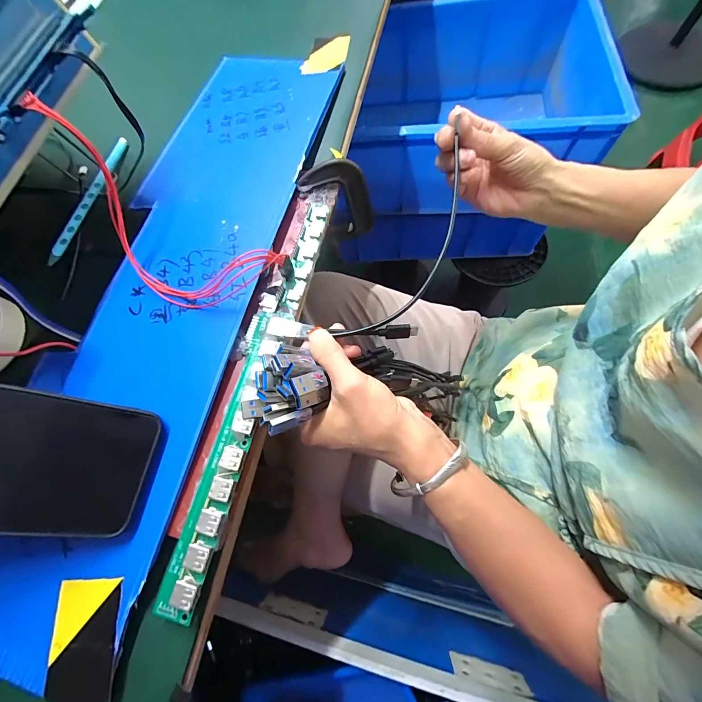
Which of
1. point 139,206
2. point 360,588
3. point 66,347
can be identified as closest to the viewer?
point 66,347

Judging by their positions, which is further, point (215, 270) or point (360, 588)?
point (360, 588)

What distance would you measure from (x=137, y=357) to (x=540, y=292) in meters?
1.00

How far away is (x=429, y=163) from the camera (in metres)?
0.54

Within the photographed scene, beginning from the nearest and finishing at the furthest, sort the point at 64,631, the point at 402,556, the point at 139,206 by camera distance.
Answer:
1. the point at 64,631
2. the point at 139,206
3. the point at 402,556

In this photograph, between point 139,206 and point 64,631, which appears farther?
point 139,206

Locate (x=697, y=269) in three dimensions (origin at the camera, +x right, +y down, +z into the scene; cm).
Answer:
(20.5, -4.8, 19.4)

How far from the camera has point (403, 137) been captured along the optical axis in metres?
0.49

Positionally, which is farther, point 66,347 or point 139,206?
point 139,206

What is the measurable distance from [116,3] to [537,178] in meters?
0.64

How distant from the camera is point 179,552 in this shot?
0.674 feet

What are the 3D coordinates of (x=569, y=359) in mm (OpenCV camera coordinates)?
(181, 7, 272)

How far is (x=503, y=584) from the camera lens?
8.44 inches

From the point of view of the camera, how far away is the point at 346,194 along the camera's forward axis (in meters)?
0.30

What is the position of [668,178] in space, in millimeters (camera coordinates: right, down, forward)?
(283, -154, 293)

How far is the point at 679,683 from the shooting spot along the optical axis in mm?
161

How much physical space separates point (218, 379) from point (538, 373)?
309 millimetres

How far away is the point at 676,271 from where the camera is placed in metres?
0.21

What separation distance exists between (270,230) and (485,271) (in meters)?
0.65

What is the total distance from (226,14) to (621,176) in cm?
57.8

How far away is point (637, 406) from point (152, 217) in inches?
15.10

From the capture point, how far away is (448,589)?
636 millimetres

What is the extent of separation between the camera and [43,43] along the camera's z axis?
8.58 inches
